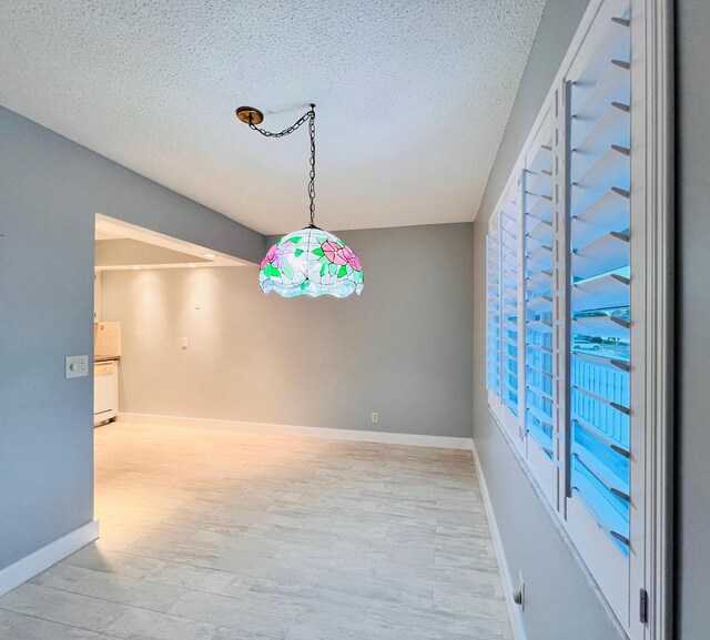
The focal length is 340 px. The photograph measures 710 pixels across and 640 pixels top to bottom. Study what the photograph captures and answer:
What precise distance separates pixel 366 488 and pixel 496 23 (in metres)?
3.11

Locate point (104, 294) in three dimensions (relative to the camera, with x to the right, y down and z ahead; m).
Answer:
(-3.72, -0.38, 5.02)

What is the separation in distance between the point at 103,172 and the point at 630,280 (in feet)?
9.64

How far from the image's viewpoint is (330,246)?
1.63 m

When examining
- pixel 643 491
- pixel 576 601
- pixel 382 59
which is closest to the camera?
pixel 643 491

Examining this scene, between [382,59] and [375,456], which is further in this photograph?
[375,456]

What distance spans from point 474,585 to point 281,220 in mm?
3546

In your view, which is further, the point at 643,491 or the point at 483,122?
the point at 483,122

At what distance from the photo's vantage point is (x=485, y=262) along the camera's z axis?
106 inches

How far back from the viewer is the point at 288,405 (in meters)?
4.40

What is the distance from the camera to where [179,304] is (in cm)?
477

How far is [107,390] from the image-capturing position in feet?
15.7

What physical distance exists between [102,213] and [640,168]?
2.84 m

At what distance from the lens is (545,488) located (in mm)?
1087

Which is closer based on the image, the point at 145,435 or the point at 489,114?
the point at 489,114

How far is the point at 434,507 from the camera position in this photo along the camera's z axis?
8.68 feet

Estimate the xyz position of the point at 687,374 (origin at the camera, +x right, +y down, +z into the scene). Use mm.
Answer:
(475, 78, 482)

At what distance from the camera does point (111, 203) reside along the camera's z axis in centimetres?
236

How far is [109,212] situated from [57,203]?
0.32 m

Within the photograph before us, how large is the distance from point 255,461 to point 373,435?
1398 millimetres

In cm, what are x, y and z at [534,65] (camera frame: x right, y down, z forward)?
(70, -99, 132)

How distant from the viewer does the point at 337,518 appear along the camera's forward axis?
2496 mm

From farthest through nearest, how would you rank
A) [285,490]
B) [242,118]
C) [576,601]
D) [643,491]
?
1. [285,490]
2. [242,118]
3. [576,601]
4. [643,491]
